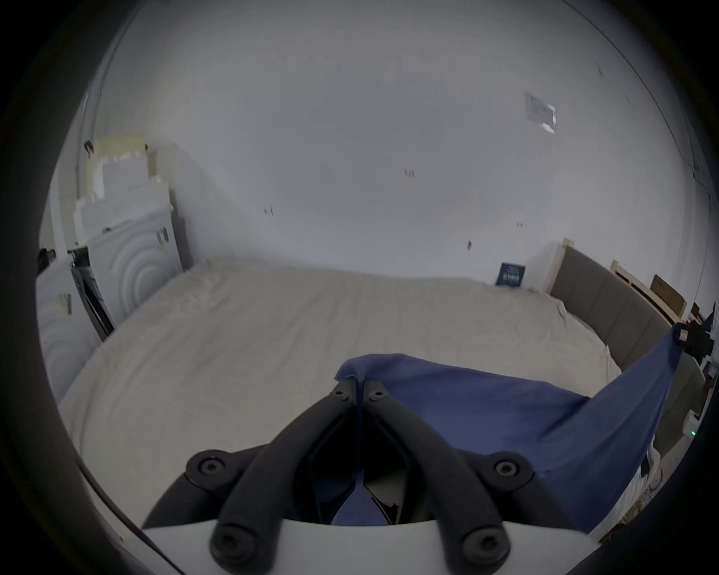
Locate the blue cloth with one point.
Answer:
(487, 408)

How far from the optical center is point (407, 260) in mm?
987

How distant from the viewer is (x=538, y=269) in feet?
3.071

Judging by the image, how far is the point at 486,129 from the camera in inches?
25.65

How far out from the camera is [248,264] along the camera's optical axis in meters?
0.958

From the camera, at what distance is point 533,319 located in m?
0.678

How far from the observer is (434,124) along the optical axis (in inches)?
26.80

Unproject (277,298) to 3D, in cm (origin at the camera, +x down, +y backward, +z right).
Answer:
(3.7, -72.4, -29.7)

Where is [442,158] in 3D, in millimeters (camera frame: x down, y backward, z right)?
(-551, -754, 351)

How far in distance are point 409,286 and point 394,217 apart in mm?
311

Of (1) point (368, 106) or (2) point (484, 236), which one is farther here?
(2) point (484, 236)

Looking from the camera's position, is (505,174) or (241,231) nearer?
(505,174)

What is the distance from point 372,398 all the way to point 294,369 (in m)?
0.439

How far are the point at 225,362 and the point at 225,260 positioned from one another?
0.728 m

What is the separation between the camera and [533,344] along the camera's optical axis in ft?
1.810

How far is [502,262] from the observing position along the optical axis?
94.5 centimetres

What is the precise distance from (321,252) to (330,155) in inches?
17.91

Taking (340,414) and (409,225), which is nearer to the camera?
(340,414)
